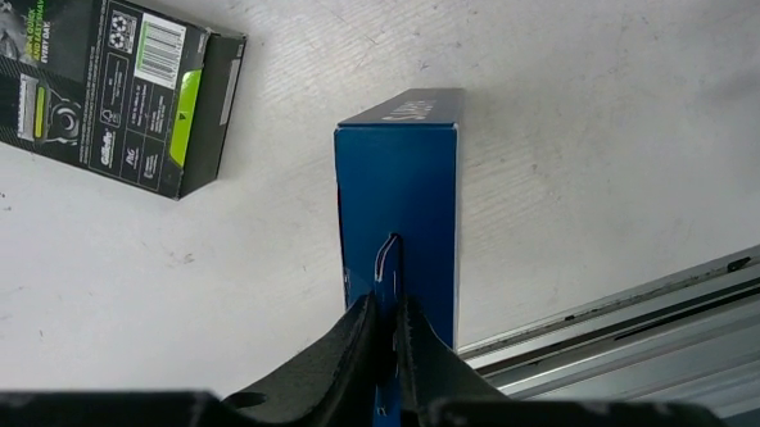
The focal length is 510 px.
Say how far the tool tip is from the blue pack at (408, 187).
approx 3.4 cm
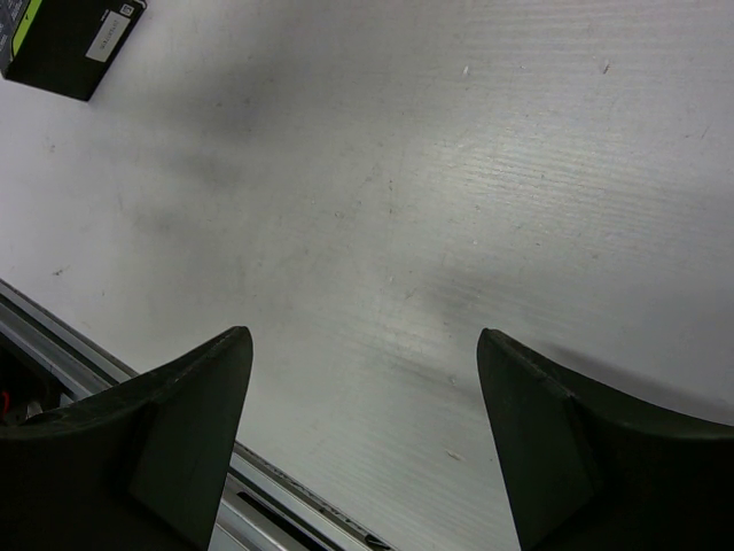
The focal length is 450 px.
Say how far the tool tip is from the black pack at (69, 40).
approx 30.4 cm
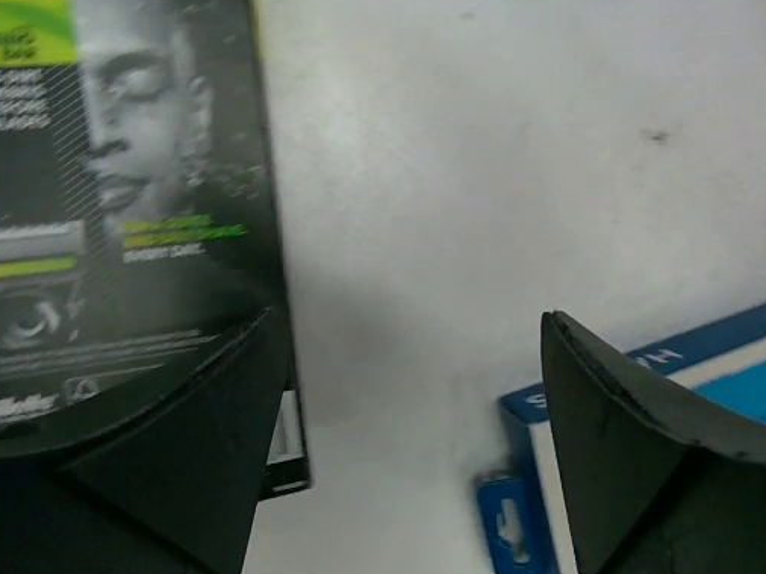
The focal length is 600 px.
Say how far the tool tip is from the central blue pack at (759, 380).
approx 19.6 cm
